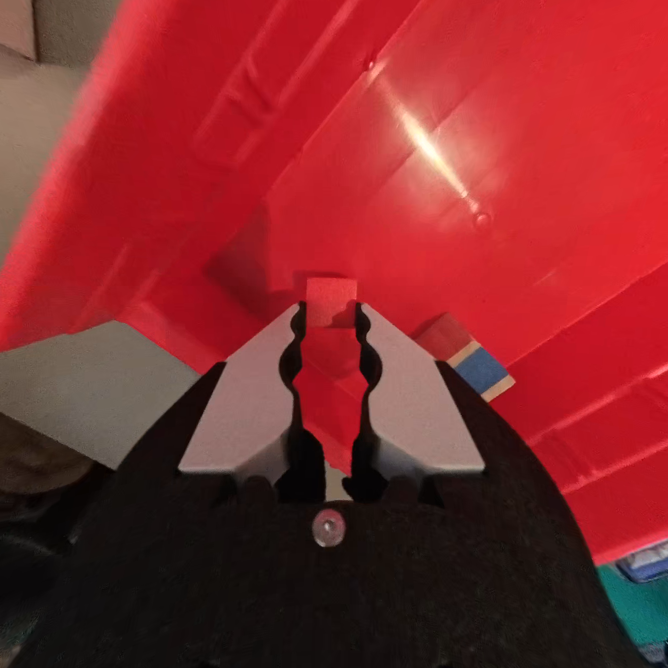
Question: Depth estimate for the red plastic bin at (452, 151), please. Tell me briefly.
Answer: It's about 13.9 centimeters away.

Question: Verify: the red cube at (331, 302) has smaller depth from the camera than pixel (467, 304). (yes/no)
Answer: yes

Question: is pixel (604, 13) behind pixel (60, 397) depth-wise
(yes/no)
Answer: no

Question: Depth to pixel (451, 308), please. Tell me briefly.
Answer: Somewhere near 17.5 centimeters.

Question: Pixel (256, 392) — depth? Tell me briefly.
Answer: 8.3 centimeters, roughly.

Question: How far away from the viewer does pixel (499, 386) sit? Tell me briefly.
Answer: Pixel (499, 386) sits about 15.2 centimeters away.

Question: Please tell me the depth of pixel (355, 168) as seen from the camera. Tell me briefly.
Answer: It's roughly 14.2 centimeters from the lens.

